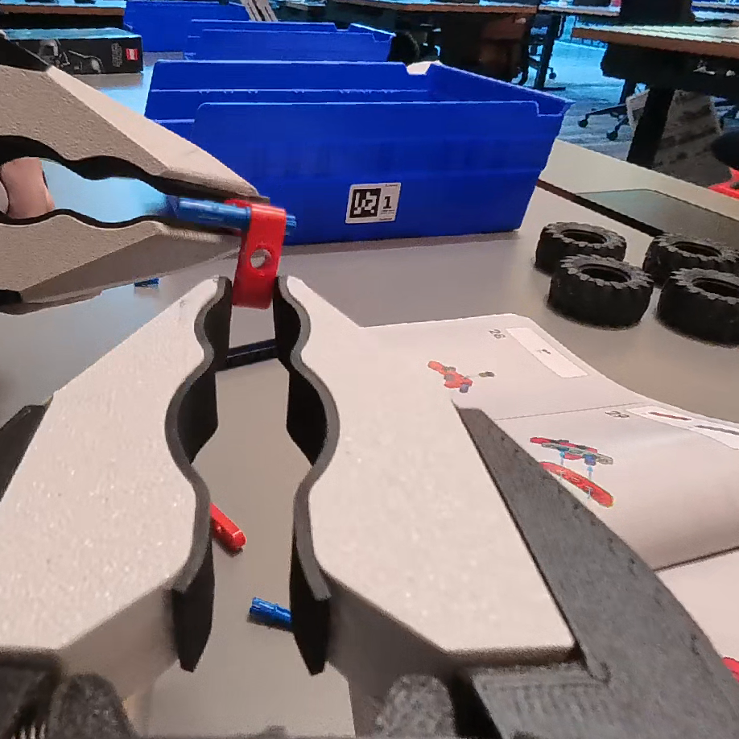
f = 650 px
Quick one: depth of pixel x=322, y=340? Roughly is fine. 0.11 meters
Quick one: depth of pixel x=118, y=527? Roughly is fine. 0.07 meters
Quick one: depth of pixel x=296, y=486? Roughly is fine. 0.26 meters
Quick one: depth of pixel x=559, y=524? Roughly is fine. 0.08 meters
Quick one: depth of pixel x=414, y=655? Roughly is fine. 0.07 meters
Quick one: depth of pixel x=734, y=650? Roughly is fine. 0.22 meters
